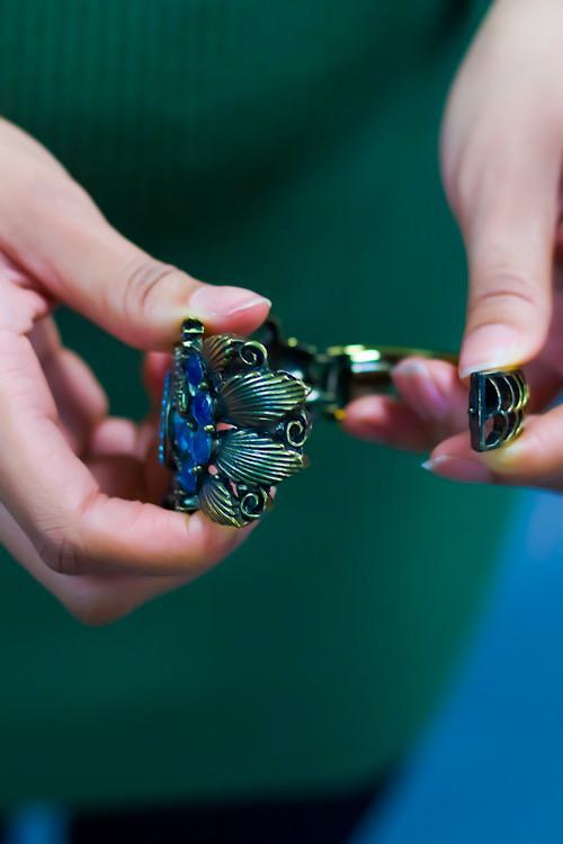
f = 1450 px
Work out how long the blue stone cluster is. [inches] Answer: Probably 1.4 inches.
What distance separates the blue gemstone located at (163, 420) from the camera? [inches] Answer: 14.4 inches, roughly.
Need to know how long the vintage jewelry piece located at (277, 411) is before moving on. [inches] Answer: Approximately 3.4 inches.
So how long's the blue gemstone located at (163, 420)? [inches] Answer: About 0.9 inches, I think.
